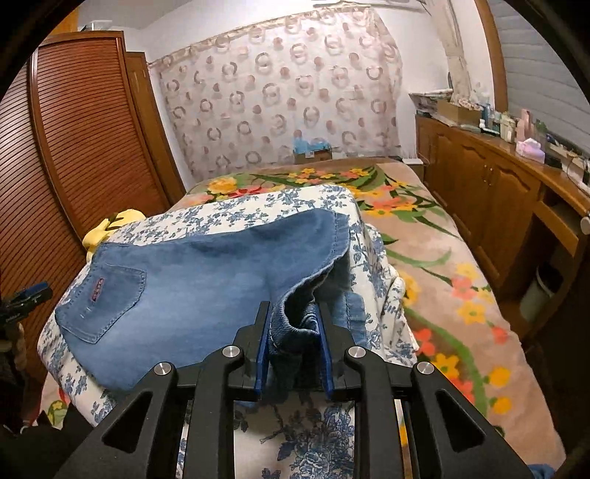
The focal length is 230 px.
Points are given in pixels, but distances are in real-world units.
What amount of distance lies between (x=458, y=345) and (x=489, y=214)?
97.7 centimetres

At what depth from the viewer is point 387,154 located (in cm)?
184.4

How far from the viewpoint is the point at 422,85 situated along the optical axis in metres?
1.379

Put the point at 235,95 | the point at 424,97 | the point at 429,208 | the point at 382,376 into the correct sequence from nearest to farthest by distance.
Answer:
the point at 382,376 → the point at 429,208 → the point at 424,97 → the point at 235,95

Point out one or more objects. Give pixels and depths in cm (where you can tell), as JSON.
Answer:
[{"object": "wooden sideboard", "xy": [497, 199]}, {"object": "pants", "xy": [207, 279]}, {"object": "flowered blanket", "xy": [442, 279], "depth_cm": 52.3}]

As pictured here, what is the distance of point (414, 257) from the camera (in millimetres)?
612

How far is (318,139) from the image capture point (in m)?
1.864

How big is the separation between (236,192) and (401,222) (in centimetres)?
90.3

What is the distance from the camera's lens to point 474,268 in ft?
1.732

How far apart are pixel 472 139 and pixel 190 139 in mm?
2351

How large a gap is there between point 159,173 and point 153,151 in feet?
0.508

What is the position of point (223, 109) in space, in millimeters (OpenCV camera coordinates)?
(-643, -1306, 1722)

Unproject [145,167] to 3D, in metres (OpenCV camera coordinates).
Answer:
(-0.907, -0.523, 1.119)

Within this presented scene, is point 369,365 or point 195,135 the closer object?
point 369,365

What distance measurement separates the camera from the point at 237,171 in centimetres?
211.5

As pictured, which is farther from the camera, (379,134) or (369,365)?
(379,134)

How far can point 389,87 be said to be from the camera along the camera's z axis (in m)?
1.446

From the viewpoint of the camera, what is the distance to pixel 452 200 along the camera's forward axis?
4.291 feet
